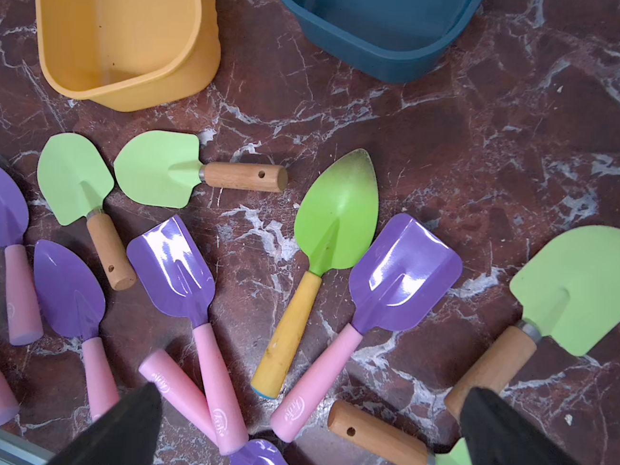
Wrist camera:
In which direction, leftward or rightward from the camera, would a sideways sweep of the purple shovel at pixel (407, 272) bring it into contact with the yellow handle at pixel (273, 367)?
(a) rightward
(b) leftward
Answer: (b)
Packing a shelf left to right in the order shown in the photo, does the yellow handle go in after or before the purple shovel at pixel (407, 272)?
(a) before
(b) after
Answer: (a)
